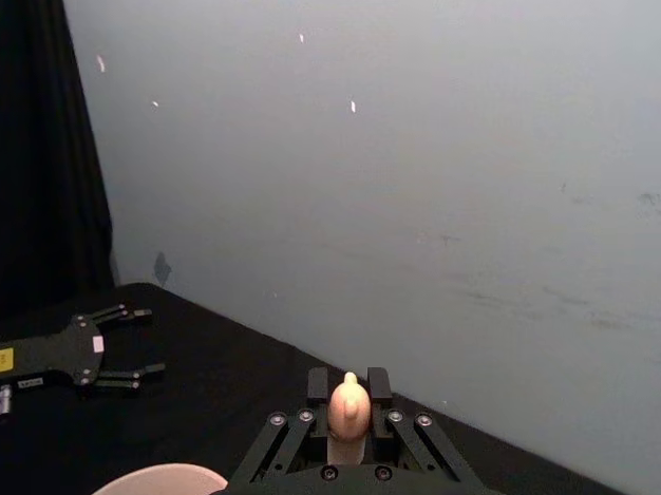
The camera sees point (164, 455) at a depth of 0.443 m.
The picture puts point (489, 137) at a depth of 0.408 m.
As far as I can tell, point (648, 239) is 0.347 m from the camera.
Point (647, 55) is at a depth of 0.322 m.
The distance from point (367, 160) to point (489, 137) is 0.143 m.
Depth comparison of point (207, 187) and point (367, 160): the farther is point (207, 187).
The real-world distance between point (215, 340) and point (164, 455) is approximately 0.240 m.
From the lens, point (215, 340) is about 0.671 m away.
